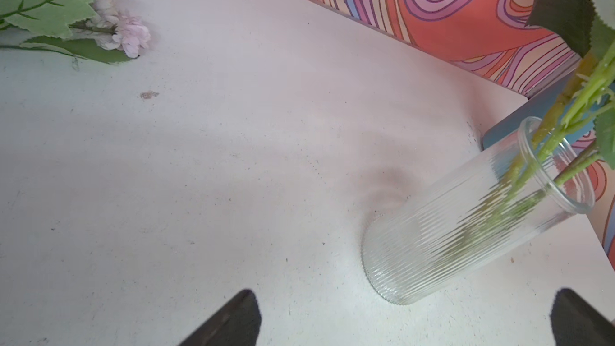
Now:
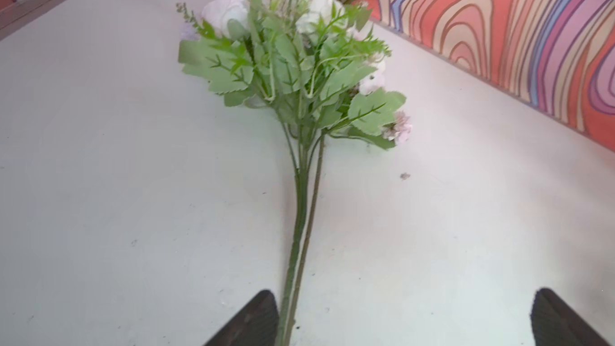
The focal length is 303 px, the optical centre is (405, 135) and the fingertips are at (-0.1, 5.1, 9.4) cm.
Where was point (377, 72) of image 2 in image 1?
out of view
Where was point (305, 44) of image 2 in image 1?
out of view
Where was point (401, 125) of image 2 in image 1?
[124, 27]
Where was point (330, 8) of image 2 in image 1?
out of view
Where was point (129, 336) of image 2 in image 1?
out of view
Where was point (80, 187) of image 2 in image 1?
out of view
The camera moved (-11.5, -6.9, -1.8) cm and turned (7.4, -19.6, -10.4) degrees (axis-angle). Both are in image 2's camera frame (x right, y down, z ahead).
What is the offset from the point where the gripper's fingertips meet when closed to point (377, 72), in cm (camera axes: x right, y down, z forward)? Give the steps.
Match in image 1: out of view, so can't triangulate
Depth by eye ~ 33.2 cm
Right of the camera ~ -3.1 cm
Down from the camera ~ -6.5 cm
From the fingertips = (right, down, depth) - fingertips = (-3.1, -6.5, 33.2) - (-0.1, 5.1, 9.4) = (-3.0, -11.6, 23.8) cm
If I closed now, would that point be between the fingertips? no
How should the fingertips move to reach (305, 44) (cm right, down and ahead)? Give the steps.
Match in image 1: out of view, so can't triangulate
Depth by eye ~ 26.4 cm
Right of the camera ~ -8.7 cm
Down from the camera ~ -7.5 cm
From the fingertips = (right, down, depth) - fingertips = (-8.7, -7.5, 26.4) - (-0.1, 5.1, 9.4) = (-8.6, -12.6, 17.0) cm
If I closed now, would that point be between the fingertips? no
